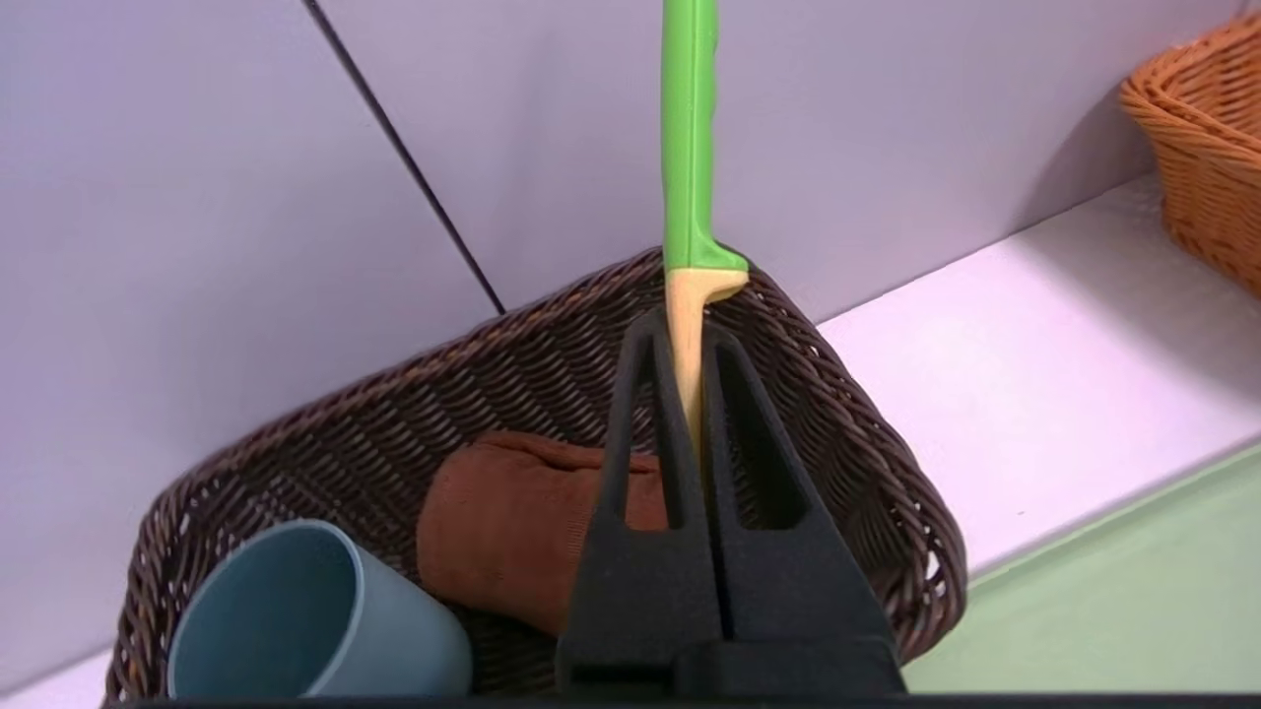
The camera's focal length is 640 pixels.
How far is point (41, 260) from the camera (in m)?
0.223
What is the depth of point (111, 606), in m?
0.355
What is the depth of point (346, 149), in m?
0.231
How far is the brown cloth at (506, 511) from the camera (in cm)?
29.2
